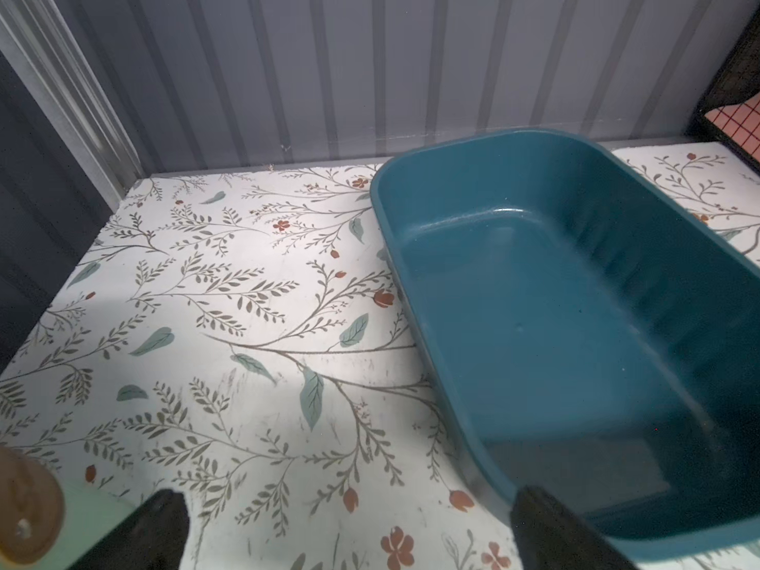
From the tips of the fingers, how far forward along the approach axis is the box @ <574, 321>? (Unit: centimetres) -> 14.0
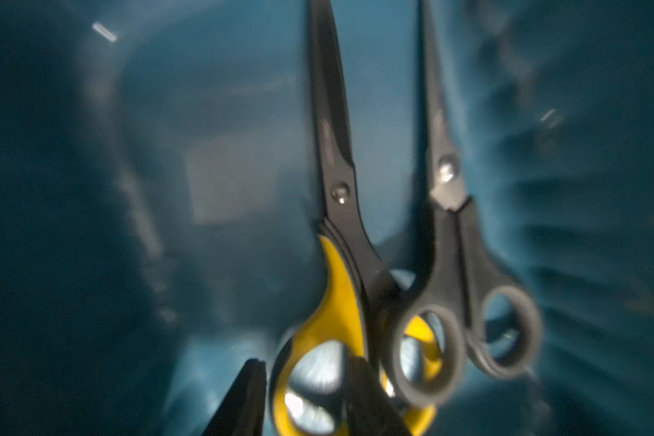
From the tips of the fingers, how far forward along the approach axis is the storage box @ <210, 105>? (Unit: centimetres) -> 4.4
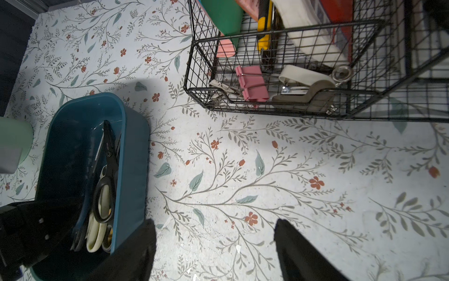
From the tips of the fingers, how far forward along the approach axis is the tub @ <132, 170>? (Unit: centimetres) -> 11.3
